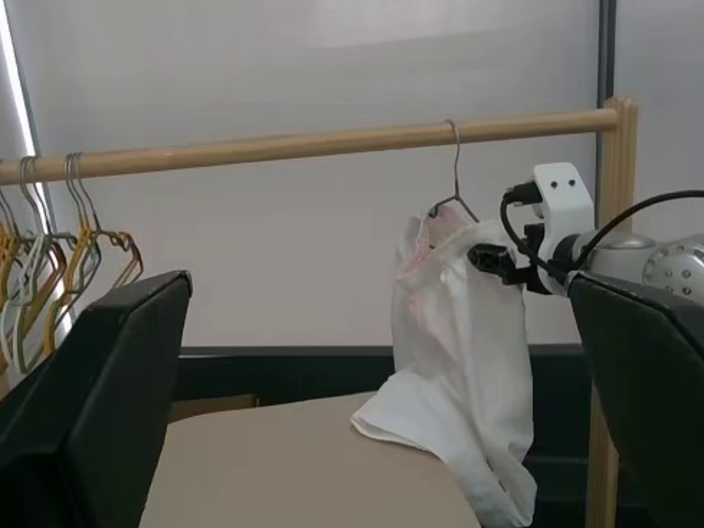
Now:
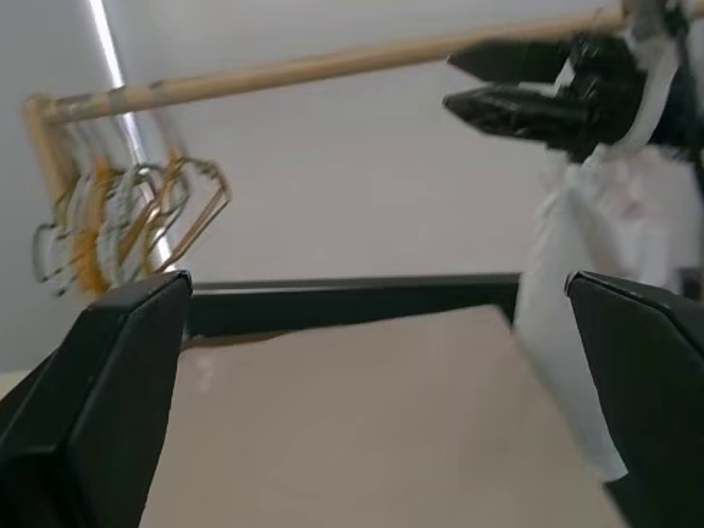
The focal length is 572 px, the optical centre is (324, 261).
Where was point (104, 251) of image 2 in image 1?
[5, 323]
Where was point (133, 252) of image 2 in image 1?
[36, 326]
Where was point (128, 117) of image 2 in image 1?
[38, 187]
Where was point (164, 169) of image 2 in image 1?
[76, 239]
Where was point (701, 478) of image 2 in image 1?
on the gripper
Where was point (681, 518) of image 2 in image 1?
on the gripper
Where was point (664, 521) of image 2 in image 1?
on the gripper
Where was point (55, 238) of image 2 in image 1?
out of view
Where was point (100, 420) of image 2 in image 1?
on the gripper
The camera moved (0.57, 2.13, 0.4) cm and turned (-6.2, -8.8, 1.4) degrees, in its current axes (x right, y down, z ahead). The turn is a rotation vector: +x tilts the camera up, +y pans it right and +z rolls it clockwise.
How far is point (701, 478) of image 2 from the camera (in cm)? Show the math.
Same point in image 1: it moves with the camera, so can't triangulate
Estimated depth ≈ 7.0 cm
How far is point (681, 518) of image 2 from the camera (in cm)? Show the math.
Same point in image 1: it moves with the camera, so can't triangulate
Estimated depth ≈ 7.4 cm
